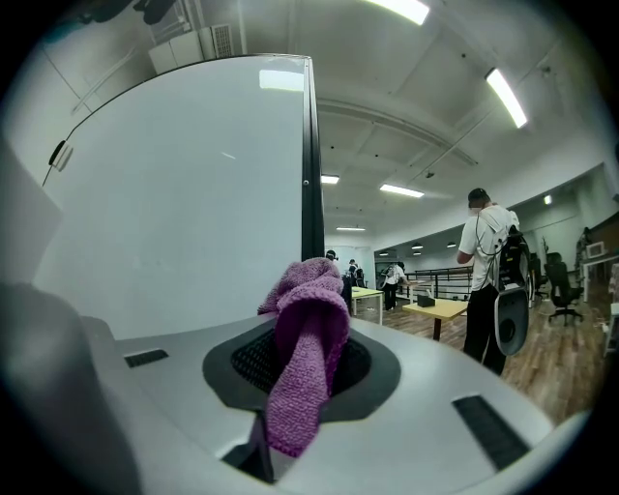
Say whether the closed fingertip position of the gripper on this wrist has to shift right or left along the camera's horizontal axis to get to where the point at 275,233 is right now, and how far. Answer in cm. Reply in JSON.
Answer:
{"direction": "left", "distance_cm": 2.3}

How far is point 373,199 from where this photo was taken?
454.4 cm

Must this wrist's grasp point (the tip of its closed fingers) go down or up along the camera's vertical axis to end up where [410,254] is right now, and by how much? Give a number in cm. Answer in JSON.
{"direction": "down", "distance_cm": 37.6}

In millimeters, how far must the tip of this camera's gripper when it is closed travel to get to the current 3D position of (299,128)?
205

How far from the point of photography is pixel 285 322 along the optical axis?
7.6 centimetres

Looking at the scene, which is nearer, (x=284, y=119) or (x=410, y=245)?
(x=284, y=119)

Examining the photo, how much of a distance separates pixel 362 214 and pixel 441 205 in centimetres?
254.5

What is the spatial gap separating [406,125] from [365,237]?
12.127 ft

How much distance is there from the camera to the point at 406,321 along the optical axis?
2.580 meters

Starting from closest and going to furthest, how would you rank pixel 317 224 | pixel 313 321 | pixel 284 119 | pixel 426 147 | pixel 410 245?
pixel 313 321
pixel 317 224
pixel 284 119
pixel 426 147
pixel 410 245

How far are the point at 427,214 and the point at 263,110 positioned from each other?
4.894 meters

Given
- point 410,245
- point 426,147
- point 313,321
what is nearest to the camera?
point 313,321

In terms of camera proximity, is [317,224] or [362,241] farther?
[362,241]

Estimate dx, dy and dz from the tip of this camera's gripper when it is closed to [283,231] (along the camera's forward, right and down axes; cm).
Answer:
(3.0, -1.5, -6.4)

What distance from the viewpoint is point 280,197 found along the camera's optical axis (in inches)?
5.61

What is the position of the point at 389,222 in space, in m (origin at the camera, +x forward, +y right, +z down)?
(4.544, 2.789, -0.675)

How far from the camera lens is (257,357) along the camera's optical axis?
0.224 feet

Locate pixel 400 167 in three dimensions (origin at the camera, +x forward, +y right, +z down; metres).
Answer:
(2.998, 2.308, -1.844)

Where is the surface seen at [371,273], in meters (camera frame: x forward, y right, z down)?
(4.776, 2.258, 1.056)

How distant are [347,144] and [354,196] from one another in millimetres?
2227

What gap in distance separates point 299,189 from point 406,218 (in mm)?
5127

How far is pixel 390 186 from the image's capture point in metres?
2.619

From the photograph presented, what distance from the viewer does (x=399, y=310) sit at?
3363mm

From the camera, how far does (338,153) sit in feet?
9.243

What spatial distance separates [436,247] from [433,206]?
1.360 m

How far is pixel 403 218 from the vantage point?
417.7cm

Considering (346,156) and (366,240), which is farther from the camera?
(366,240)
